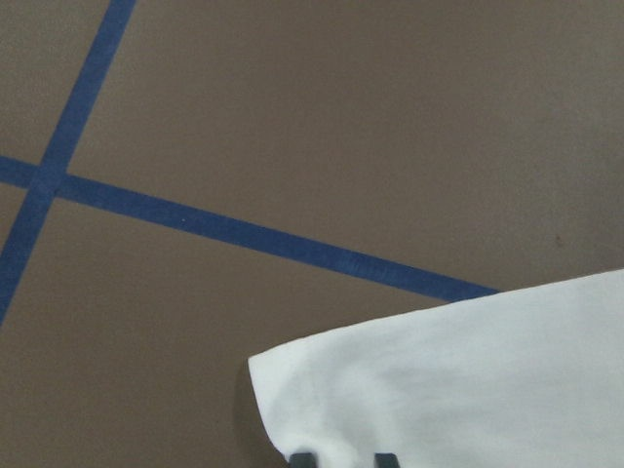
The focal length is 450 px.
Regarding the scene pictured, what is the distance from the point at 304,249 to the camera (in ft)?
0.592

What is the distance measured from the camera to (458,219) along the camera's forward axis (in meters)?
0.192

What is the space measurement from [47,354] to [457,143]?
183mm

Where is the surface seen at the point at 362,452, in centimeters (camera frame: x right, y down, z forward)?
(1.7, 7.6, 15.9)

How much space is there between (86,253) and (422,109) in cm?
15.2

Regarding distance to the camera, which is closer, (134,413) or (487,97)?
(134,413)

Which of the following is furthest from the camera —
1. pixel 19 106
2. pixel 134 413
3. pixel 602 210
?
pixel 602 210

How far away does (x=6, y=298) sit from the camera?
0.162m

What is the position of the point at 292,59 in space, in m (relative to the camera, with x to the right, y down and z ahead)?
(-0.009, -0.078, 0.201)

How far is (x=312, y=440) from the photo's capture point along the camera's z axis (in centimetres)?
15.9

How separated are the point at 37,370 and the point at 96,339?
21 millimetres

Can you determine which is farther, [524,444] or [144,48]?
[144,48]

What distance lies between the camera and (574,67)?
21.9cm

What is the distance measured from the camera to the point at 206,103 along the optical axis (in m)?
0.190

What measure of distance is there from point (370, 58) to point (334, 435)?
0.522 ft

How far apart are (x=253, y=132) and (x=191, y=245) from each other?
5.4 centimetres

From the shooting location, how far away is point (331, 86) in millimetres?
200

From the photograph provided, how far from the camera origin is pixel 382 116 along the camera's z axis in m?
0.199

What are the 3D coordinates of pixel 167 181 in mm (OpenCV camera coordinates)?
(-58, -22, 180)

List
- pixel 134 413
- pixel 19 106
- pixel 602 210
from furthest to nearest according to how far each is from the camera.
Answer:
1. pixel 602 210
2. pixel 19 106
3. pixel 134 413

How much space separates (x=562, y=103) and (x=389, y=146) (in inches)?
3.51

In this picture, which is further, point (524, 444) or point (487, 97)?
point (487, 97)

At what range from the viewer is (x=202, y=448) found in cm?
15.9
